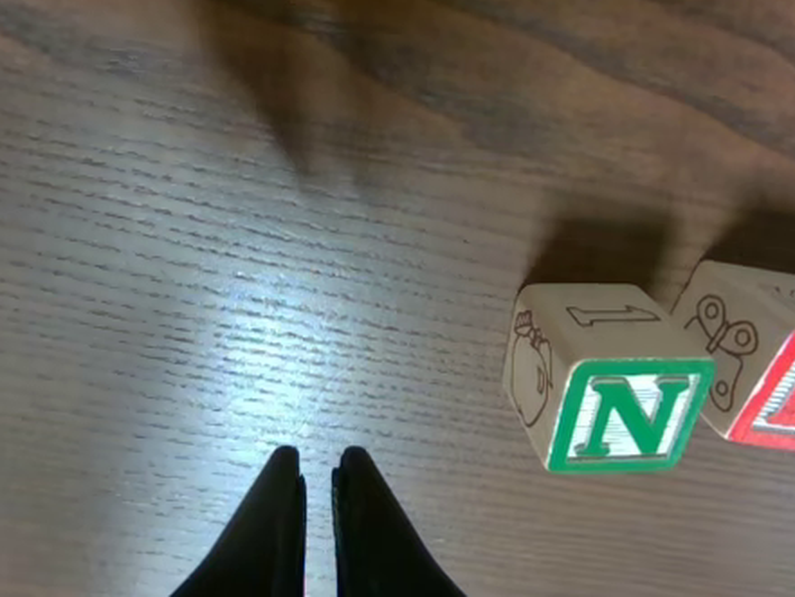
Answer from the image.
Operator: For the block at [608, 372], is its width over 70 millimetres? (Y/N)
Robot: N.
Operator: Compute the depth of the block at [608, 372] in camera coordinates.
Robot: Roughly 11.3 centimetres from the viewpoint.
